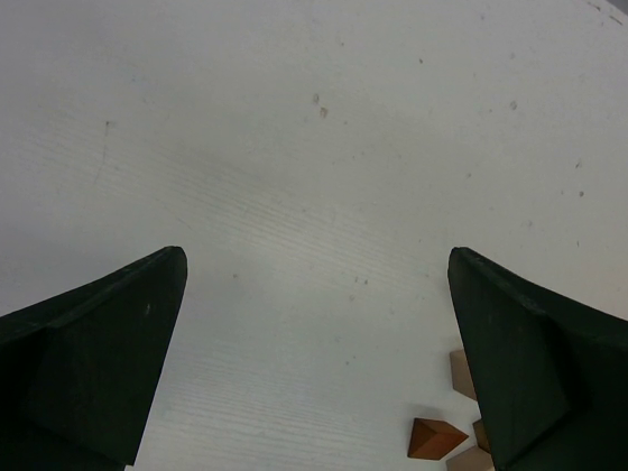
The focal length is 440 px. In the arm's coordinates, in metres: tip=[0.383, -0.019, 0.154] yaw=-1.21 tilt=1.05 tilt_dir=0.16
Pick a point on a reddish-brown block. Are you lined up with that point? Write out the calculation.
Reddish-brown block: pixel (434, 439)
Where the gripper would land if lowered straight down: (243, 278)
Gap right in the picture ~ 0.138 m
Gap up in the picture ~ -0.113 m
Picture right, in the arm's axes = (cos(yaw), sin(yaw)) = (cos(-1.21), sin(-1.21)) = (0.353, -0.936)
Picture up, in the arm's axes = (-sin(yaw), cos(yaw)) = (0.936, 0.353)
Move = gap right * picture right + gap up * picture up = 0.138 * (0.353, -0.936) + (-0.113) * (0.936, 0.353) = (-0.057, -0.169) m
Target = tip + move = (0.383, -0.019) + (-0.057, -0.169) = (0.326, -0.188) m
Distance to move = sqrt((-0.057)**2 + (-0.169)**2) = 0.178 m
Lined up (within 0.02 m)? 0.178 >= 0.02, so no
